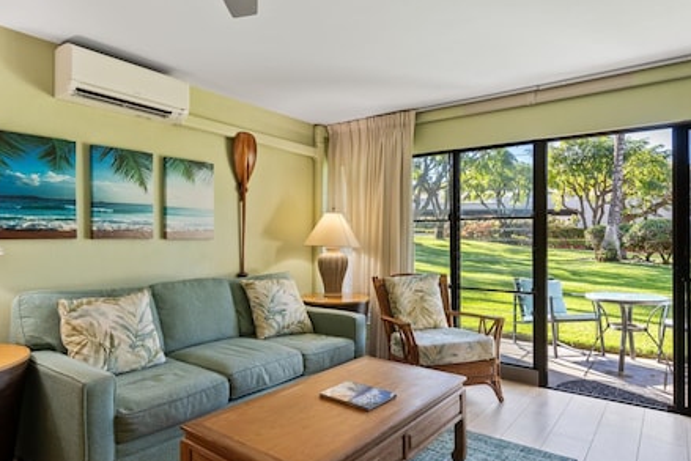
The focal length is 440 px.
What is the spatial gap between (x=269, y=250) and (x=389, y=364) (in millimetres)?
1912

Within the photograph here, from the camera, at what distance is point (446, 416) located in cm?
214

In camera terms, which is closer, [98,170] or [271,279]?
[98,170]

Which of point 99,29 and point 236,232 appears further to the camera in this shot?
point 236,232

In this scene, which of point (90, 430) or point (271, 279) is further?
point (271, 279)

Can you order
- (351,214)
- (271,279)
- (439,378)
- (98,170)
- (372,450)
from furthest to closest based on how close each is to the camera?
(351,214), (271,279), (98,170), (439,378), (372,450)

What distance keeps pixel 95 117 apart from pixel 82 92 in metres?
0.23

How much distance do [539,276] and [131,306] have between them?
302 cm

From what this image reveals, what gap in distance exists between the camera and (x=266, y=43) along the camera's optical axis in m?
2.67

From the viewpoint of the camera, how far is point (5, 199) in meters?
2.41

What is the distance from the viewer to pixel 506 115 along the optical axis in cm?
366

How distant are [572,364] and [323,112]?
324 cm

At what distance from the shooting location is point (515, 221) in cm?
372

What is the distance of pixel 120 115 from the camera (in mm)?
2962

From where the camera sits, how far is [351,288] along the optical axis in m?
4.33

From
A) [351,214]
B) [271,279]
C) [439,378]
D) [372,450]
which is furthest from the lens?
[351,214]

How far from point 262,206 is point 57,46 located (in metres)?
1.89

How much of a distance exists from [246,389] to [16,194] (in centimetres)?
171

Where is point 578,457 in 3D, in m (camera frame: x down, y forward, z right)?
(1.24, 2.38, 1.28)

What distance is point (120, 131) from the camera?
296 centimetres

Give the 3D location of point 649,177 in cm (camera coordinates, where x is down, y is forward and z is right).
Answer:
(-40, 337, 231)

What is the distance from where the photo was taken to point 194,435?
164 centimetres

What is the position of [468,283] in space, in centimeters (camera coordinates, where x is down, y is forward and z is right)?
(49, 398, 112)
